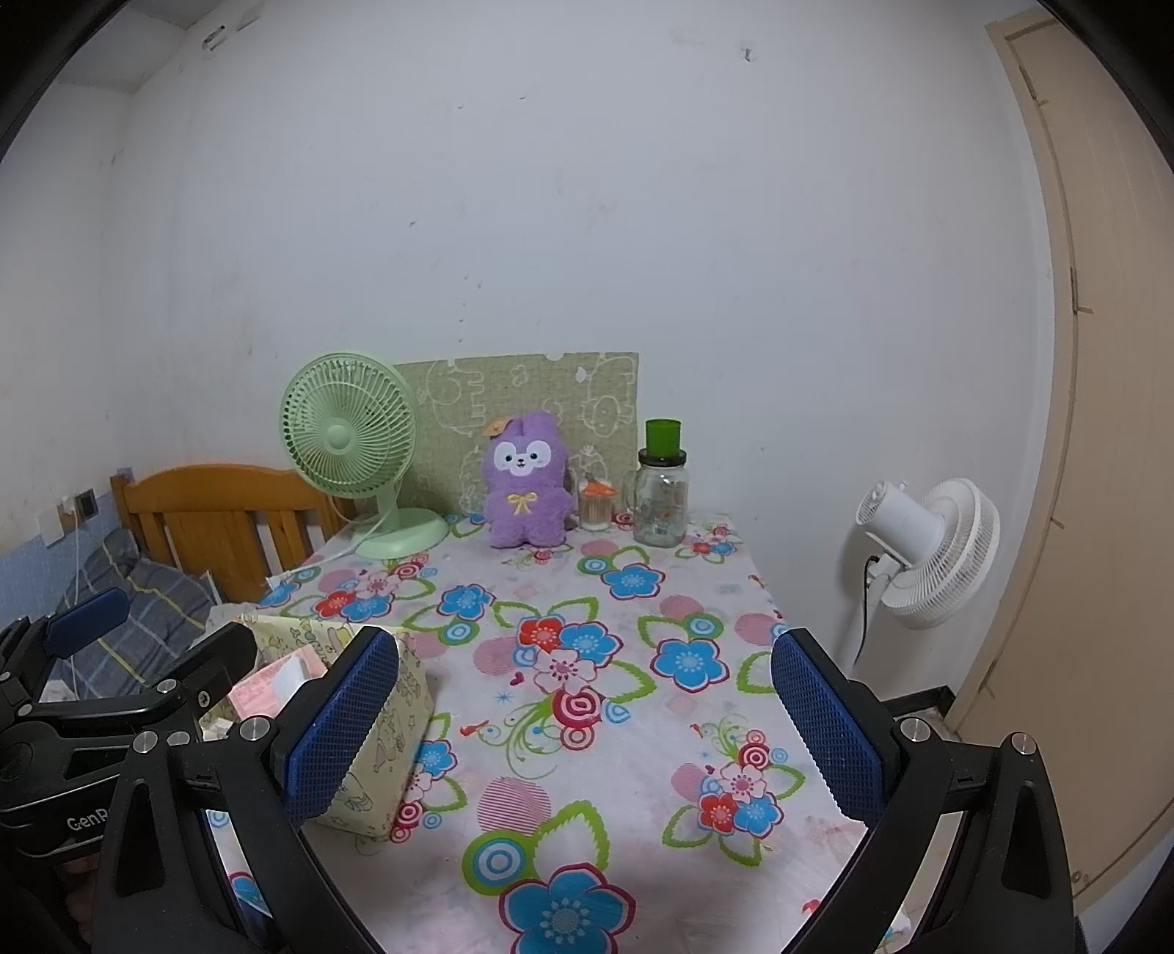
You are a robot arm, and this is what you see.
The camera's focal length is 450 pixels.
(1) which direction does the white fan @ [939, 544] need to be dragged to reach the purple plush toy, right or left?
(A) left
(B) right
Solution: A
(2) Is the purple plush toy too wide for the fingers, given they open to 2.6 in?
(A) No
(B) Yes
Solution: B
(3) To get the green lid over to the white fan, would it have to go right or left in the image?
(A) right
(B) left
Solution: A
